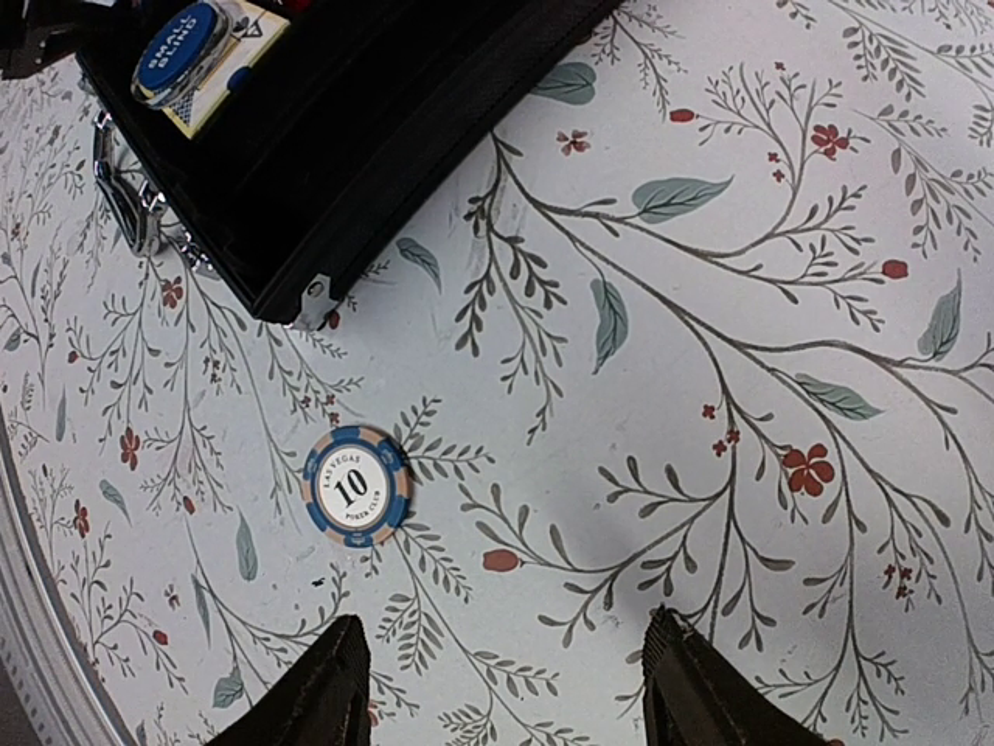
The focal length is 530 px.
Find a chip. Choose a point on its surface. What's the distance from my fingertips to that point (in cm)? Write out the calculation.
Where the fingertips would meet: pixel (506, 641), depth ≈ 9.3 cm
Chip: pixel (357, 477), depth ≈ 16.3 cm
Ahead = object depth − fingertip depth = 16.3 − 9.3 = 7.0 cm
Right of the fingertips ≈ -4.7 cm
Down from the fingertips ≈ -1.8 cm
Straight-line distance = √(ahead² + right² + down²) = √(7.0² + (-4.7)² + (-1.8)²) = 8.6 cm
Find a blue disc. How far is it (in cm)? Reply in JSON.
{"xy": [177, 45], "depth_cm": 17.6}
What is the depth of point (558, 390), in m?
0.15
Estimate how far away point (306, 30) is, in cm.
17.6
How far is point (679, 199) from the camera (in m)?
0.15
